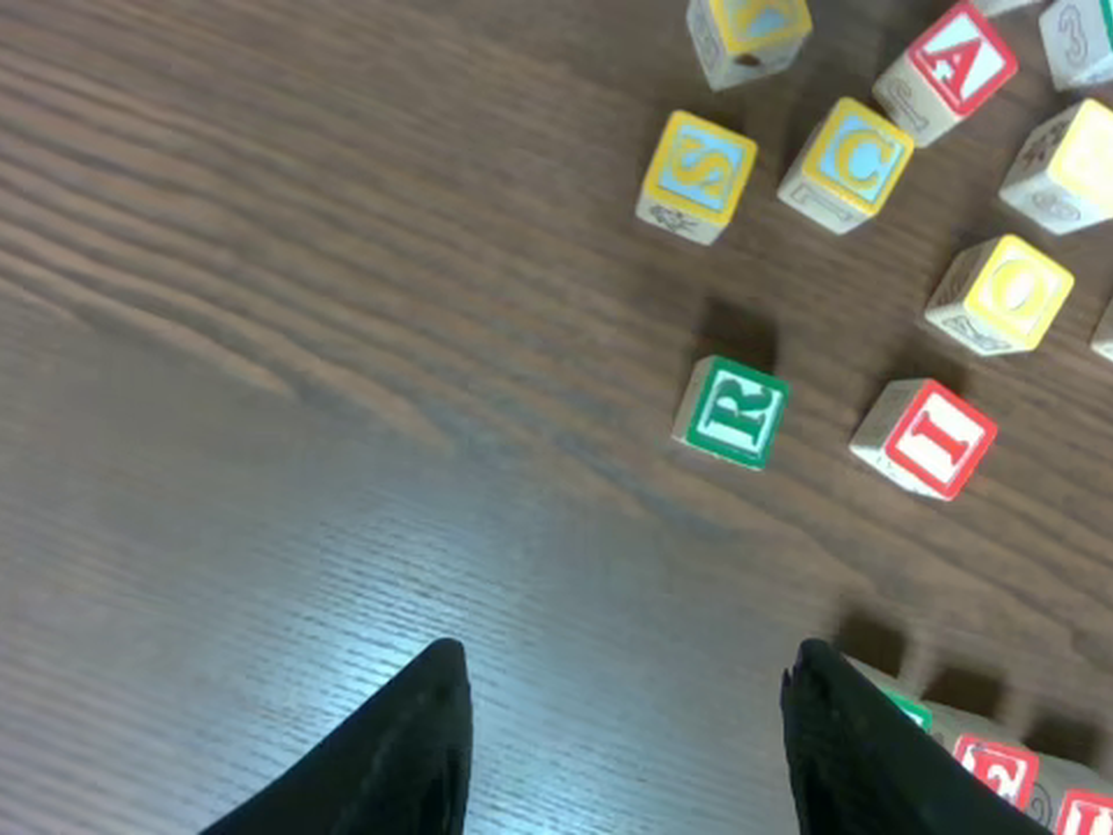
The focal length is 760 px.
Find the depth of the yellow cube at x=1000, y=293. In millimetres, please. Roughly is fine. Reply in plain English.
Close to 249 mm.

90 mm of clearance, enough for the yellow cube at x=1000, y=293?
Yes.

